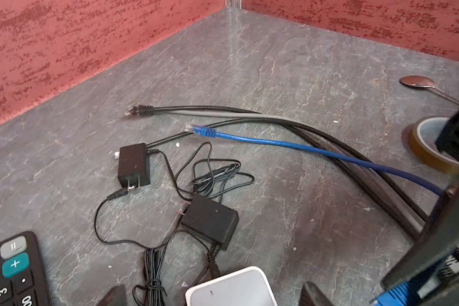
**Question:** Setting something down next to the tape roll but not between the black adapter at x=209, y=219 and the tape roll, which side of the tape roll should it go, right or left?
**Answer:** Right

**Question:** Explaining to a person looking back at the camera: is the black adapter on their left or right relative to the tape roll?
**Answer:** Right

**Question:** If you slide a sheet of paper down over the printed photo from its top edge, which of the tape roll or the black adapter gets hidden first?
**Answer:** The tape roll

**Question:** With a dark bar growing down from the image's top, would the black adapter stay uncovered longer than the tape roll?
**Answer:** Yes

